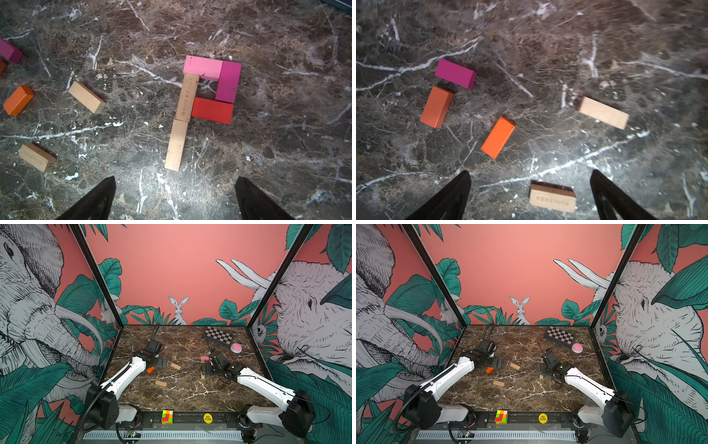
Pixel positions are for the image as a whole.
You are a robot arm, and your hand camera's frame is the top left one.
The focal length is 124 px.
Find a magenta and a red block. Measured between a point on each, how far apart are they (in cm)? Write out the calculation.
Magenta: pixel (227, 83), depth ≈ 19.4 cm
Red block: pixel (212, 110), depth ≈ 19.4 cm
Offset in the image plane ≈ 4.6 cm
Depth offset = 19.4 - 19.4 = 0.0 cm
Straight-line distance = √(offset in the image plane² + depth offset²) = √(4.6² + 0.0²) = 4.6 cm
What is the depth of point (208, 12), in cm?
22.6
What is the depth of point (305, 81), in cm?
19.0
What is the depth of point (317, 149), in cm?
17.9
